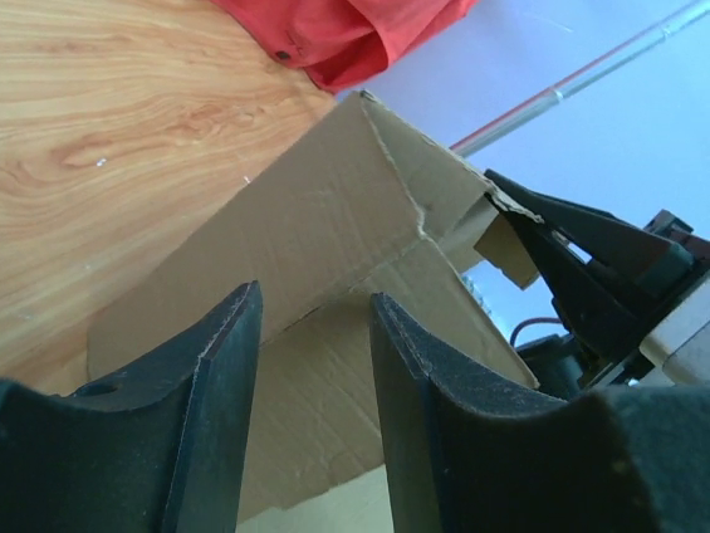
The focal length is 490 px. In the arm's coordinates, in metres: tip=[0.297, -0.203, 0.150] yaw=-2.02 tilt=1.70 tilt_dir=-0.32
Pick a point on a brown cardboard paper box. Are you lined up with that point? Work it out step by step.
Brown cardboard paper box: at (367, 209)
Spot straight below the gripper: (74, 446)
Gap right in the picture ≈ 0.000 m
Gap up in the picture ≈ 0.025 m
Picture right, in the arm's axes = (cos(yaw), sin(yaw)) = (cos(-2.02), sin(-2.02)) = (-0.434, -0.901)
Picture up, in the arm's axes = (-sin(yaw), cos(yaw)) = (0.901, -0.434)
Move = gap right × picture right + gap up × picture up = 0.000 × (-0.434, -0.901) + 0.025 × (0.901, -0.434) = (0.023, -0.011) m
Target = tip + move = (0.297, -0.203) + (0.023, -0.011) = (0.320, -0.214) m
Length of the move = √(0.023² + (-0.011)²) = 0.025 m
Lined up (within 0.02 m)? 0.025 ≥ 0.02, so no
